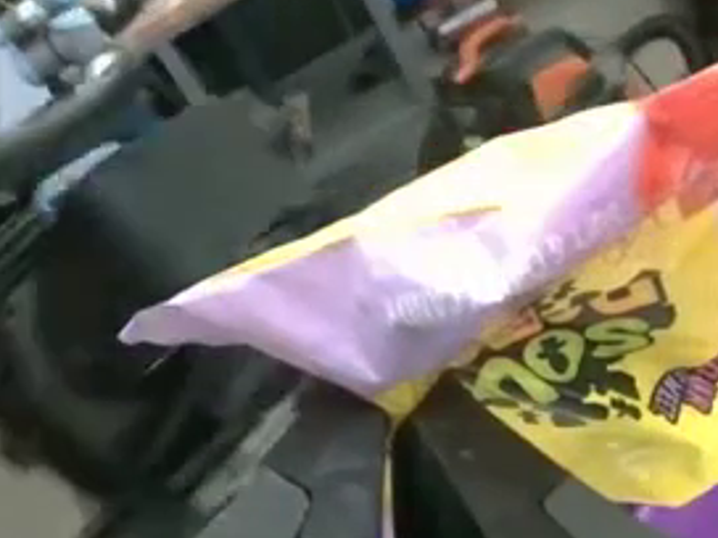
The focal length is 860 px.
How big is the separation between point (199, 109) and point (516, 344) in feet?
0.33

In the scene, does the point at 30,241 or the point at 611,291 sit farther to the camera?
the point at 30,241

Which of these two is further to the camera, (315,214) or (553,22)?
(553,22)

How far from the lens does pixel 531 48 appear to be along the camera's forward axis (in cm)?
185.6

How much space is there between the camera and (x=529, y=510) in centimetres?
6.9

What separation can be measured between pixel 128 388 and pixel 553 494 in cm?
13.9

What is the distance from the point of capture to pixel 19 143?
0.18 m

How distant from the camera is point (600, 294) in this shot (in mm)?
108

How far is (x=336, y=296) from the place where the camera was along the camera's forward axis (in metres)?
0.09

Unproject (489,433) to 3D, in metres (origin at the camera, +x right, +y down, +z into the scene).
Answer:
(0.013, 0.016, 0.085)

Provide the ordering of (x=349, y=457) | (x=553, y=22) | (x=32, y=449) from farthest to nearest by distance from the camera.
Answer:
(x=553, y=22) > (x=32, y=449) > (x=349, y=457)

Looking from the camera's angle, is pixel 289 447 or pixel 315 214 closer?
pixel 289 447

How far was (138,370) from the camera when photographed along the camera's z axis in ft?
0.63

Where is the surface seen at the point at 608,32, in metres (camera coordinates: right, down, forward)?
(0.824, -0.786, 2.873)

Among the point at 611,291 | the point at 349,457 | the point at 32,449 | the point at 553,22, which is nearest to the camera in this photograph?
the point at 349,457

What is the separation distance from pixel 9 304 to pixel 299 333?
0.433 feet

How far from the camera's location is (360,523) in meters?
0.07

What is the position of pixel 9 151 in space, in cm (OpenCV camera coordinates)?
(-7.6, -2.5, 18.1)

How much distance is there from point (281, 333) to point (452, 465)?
0.02m

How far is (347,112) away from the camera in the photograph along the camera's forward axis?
276.6 centimetres

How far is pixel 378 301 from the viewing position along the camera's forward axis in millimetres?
86

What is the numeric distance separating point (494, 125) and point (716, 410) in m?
1.82

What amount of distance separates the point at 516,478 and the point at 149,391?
133 millimetres
